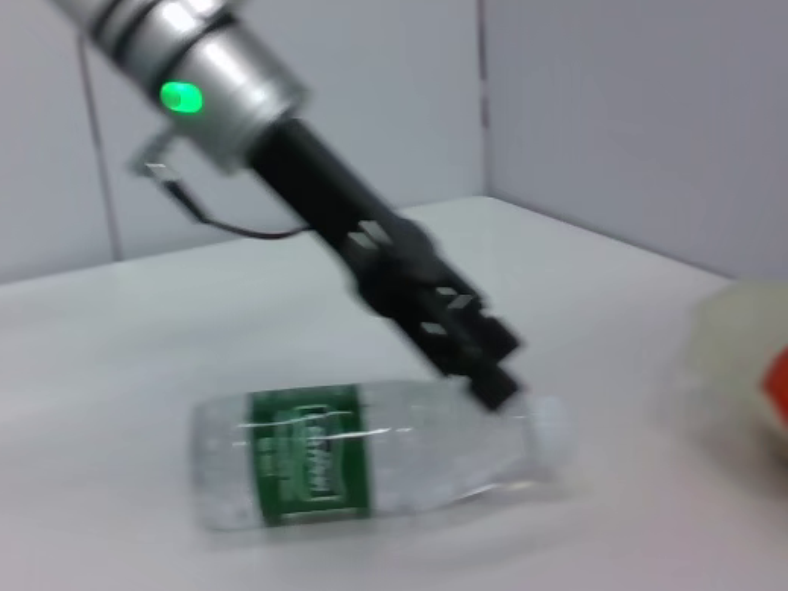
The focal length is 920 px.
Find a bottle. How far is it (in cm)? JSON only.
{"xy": [387, 448], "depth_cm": 40.8}
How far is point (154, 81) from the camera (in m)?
0.397
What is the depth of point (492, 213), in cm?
93.1
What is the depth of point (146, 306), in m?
0.745
